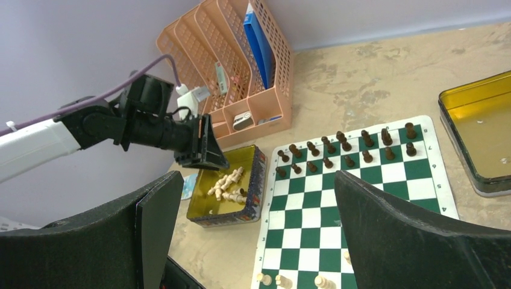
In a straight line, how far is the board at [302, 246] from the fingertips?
Distance is 36.0 centimetres.

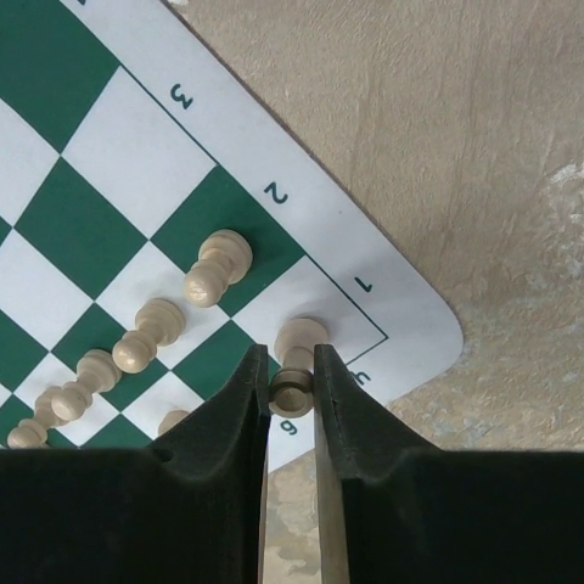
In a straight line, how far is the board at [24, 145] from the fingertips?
Distance is 10.6 centimetres.

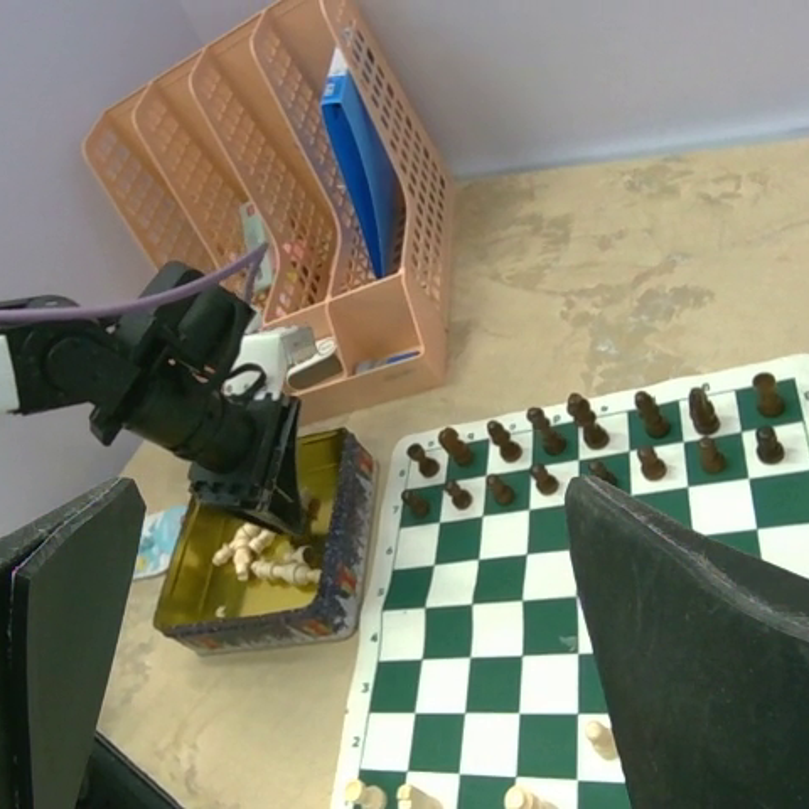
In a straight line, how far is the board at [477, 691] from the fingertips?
Distance is 37.4 centimetres.

